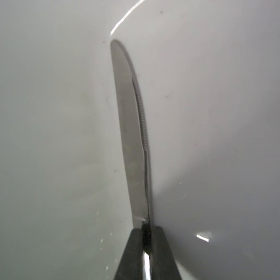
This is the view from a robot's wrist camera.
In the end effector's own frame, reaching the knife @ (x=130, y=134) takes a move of 1 centimetre left, 4 centimetres up and 3 centimetres forward.
